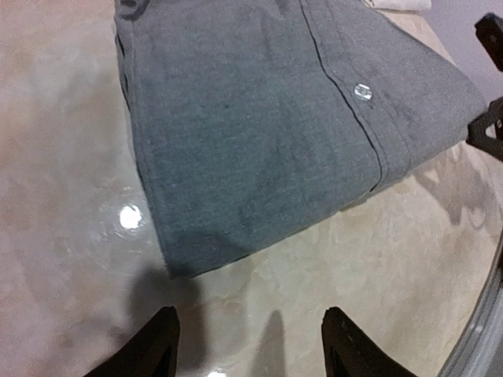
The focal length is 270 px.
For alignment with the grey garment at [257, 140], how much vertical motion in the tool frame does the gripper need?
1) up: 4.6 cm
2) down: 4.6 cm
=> 1
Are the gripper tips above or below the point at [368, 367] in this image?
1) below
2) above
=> 2
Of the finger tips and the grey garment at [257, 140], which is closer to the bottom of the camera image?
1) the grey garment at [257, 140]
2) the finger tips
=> 2
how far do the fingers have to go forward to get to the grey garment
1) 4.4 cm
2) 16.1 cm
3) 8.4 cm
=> 3
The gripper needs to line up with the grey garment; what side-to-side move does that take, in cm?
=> right: 0.4 cm
